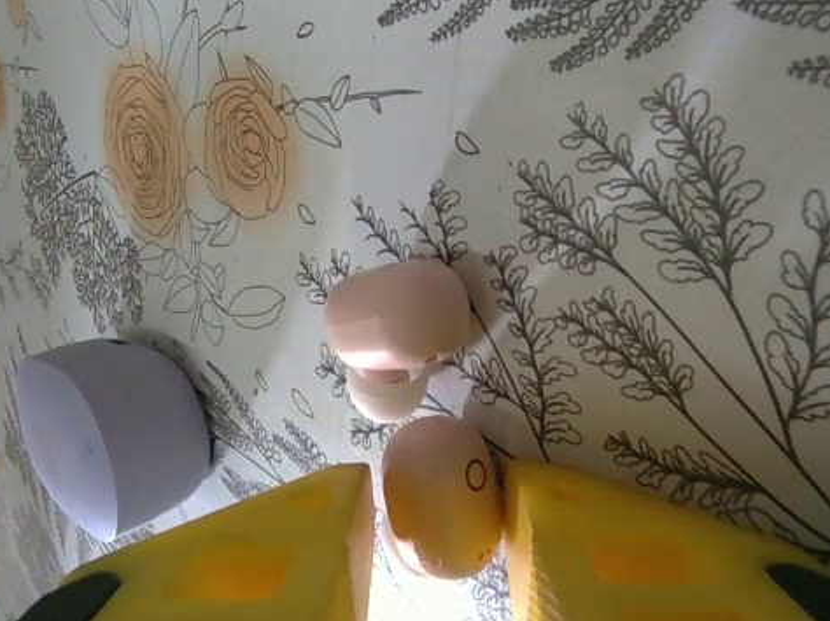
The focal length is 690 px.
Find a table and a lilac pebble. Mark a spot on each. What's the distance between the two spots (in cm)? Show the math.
Table: at (706, 165), depth: about 6.9 cm
Lilac pebble: at (111, 439), depth: about 13.7 cm
Offset across the image: about 10.4 cm
Depth offset = 13.7 - 6.9 = 6.8 cm
Distance = sqrt(offset across the image^2 + depth offset^2) = sqrt(10.4^2 + 6.8^2) = 12.4 cm
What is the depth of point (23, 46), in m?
0.193
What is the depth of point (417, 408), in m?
0.100
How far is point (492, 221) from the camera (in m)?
0.089
